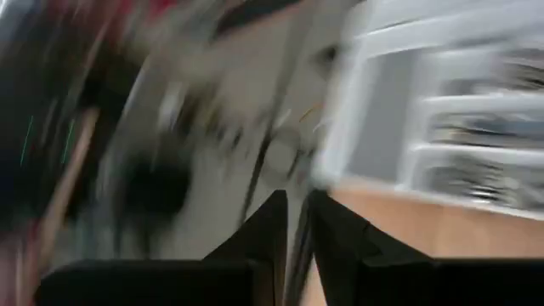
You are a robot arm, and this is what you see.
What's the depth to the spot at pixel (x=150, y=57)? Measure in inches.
98.6 in
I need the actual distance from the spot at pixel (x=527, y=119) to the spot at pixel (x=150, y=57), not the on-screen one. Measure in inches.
109.0 in
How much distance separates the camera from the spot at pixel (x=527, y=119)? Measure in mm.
268 mm
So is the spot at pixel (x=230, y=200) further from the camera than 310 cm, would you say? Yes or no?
no
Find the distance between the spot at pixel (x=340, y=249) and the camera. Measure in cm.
6.9 cm
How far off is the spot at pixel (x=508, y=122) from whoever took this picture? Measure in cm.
27.9 cm
